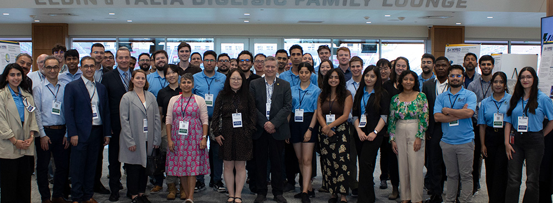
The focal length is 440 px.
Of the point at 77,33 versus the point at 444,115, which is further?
the point at 77,33

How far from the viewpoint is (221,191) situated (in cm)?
496

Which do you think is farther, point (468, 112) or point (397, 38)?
point (397, 38)

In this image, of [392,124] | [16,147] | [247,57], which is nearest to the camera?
[16,147]

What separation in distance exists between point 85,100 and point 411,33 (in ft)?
37.4

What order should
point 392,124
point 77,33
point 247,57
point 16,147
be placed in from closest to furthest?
point 16,147
point 392,124
point 247,57
point 77,33

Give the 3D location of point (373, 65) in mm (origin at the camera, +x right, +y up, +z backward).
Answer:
(952, 350, -4364)

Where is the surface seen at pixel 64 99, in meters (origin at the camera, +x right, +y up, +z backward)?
(-1.97, 0.02, -4.04)

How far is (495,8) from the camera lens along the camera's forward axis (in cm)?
948

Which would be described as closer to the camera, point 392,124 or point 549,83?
point 392,124

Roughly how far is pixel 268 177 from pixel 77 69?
241 centimetres

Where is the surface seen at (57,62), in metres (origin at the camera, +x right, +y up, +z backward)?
(-2.07, 0.37, -4.11)

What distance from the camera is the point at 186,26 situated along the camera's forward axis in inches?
514

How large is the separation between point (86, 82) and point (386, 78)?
124 inches

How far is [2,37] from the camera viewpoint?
13.2m

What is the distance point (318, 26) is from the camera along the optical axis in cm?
1323

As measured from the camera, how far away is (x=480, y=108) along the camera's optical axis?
13.5ft

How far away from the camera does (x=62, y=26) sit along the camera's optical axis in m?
12.7

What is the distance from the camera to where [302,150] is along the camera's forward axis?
14.9 ft

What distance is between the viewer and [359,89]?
437cm

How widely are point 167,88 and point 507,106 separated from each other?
331cm

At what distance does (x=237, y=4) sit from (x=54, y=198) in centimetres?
561

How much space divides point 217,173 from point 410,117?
7.33 ft
